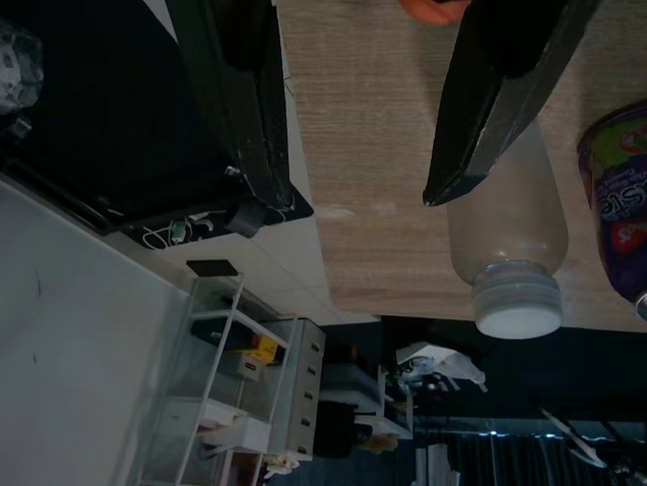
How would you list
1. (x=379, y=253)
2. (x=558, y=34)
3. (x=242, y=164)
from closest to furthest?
(x=558, y=34) < (x=242, y=164) < (x=379, y=253)

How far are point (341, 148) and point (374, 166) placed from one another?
0.024 metres

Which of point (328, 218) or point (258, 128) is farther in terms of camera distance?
point (328, 218)

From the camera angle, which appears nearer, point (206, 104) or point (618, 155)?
point (206, 104)

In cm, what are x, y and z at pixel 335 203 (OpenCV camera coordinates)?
(0.9, -2.8, 29.3)

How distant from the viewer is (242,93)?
66 millimetres

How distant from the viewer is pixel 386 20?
179 millimetres

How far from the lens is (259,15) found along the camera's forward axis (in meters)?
0.067

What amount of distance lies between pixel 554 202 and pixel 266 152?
0.439ft

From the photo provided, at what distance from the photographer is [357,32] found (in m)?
0.185

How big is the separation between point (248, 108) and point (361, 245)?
27.4 centimetres

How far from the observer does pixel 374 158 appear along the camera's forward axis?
24.7cm

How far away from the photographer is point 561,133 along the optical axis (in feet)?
0.726

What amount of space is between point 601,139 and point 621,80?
0.090ft

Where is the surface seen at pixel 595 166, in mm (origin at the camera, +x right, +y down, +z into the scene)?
(137, -38, 202)

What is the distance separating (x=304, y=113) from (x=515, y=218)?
5.03 inches

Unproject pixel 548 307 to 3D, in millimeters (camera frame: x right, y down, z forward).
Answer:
(76, 22, 135)

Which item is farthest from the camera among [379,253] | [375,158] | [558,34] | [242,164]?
[379,253]

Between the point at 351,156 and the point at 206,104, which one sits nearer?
the point at 206,104

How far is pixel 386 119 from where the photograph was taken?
22.2 centimetres

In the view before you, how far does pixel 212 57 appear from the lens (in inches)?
2.47

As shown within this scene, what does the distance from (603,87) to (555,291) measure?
0.122 m

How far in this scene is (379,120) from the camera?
0.223 metres
